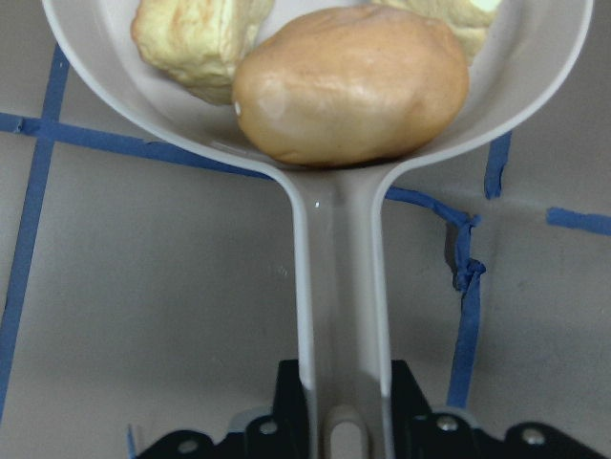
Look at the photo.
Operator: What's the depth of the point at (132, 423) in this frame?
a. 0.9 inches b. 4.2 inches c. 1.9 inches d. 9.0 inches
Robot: d
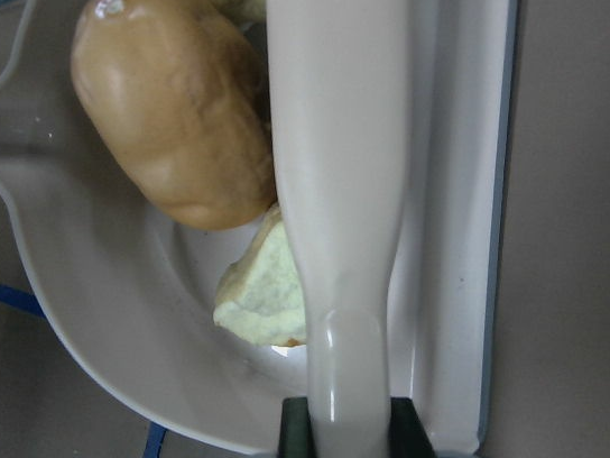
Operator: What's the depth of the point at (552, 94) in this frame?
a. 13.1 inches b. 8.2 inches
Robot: b
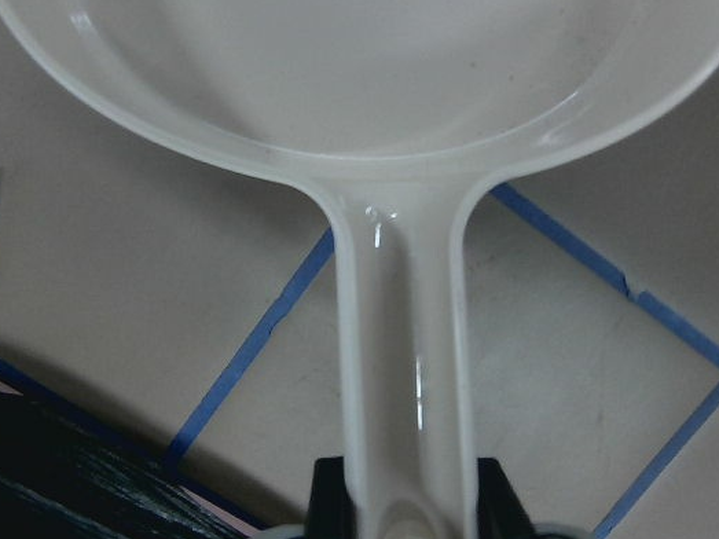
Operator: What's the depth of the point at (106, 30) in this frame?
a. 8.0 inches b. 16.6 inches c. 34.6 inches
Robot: a
